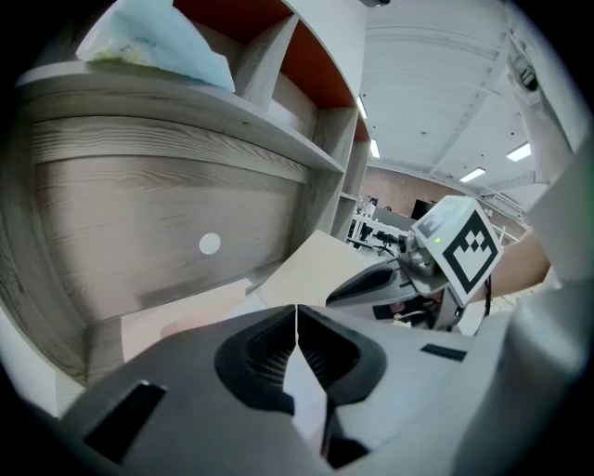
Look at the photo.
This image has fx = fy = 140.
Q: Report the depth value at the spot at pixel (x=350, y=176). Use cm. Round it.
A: 59
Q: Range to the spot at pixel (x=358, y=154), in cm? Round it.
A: 55
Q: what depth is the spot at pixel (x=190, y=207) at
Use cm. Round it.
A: 22
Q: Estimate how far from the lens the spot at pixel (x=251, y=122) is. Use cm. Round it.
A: 15
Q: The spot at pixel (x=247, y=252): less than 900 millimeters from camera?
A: yes
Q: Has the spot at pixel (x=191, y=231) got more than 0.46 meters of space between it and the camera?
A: no
